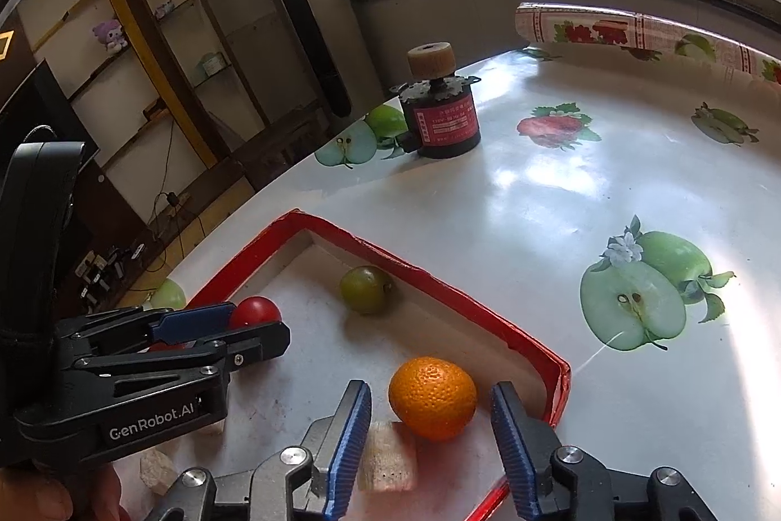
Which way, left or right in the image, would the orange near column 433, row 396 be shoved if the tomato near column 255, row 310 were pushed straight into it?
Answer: right
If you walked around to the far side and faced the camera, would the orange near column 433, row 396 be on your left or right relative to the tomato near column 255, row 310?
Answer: left
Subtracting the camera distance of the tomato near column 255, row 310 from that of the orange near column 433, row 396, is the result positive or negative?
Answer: negative
